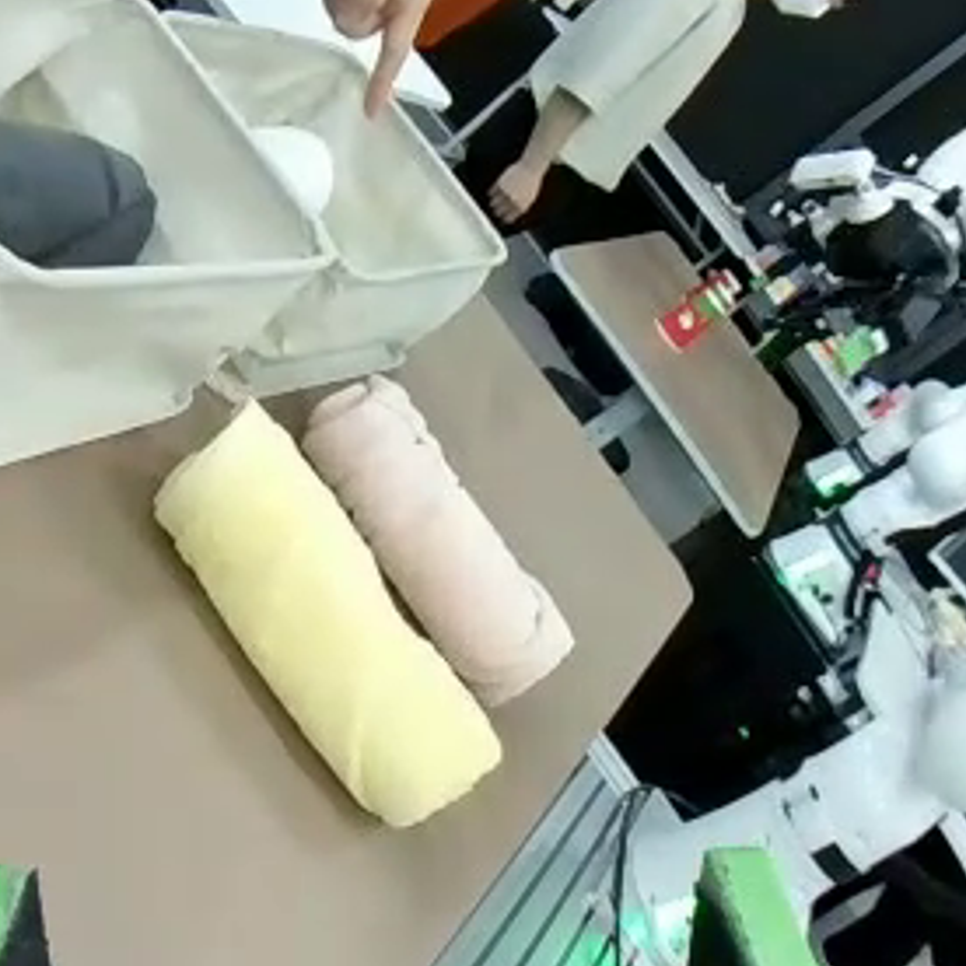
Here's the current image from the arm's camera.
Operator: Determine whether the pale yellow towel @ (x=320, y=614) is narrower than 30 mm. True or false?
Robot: False.
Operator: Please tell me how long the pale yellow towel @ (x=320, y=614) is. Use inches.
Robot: Probably 8.1 in.
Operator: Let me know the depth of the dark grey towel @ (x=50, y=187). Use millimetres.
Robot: Depth: 605 mm.
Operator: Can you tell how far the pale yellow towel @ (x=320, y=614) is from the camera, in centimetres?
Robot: 60.5 cm.
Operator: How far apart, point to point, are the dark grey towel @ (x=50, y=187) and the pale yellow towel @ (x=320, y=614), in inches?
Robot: About 9.9 in, straight-line.
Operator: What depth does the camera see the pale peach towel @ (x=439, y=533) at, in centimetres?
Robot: The pale peach towel @ (x=439, y=533) sits about 75.4 cm away.
